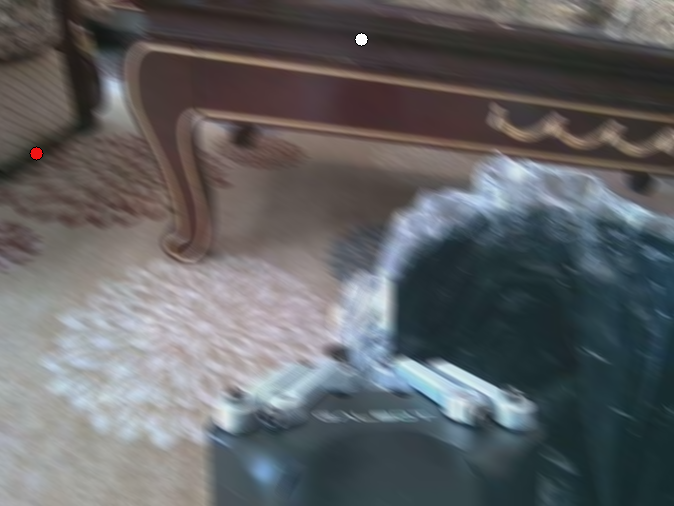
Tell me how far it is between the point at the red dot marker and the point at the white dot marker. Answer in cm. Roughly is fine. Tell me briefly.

About 104 centimeters.

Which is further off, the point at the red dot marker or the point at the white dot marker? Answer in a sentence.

The point at the red dot marker sits farther back.

